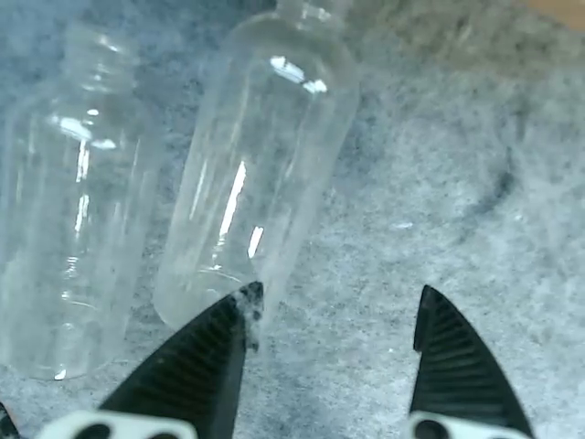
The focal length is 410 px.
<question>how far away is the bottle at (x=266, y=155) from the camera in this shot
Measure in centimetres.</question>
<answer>14.5 cm.</answer>
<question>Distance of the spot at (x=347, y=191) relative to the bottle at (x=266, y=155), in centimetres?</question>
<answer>3.2 cm.</answer>
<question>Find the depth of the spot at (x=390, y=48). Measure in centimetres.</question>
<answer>13.0 cm.</answer>
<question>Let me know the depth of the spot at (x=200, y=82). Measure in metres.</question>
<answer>0.136 m.</answer>
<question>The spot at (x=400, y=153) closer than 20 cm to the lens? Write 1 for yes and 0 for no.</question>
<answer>1</answer>
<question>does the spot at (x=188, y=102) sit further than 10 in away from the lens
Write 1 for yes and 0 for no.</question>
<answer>0</answer>
